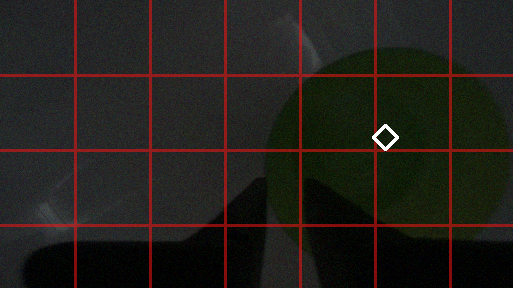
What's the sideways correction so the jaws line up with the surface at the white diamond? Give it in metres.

It's 0.074 metres to the right.

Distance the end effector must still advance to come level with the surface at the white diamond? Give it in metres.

0.066 metres ahead.

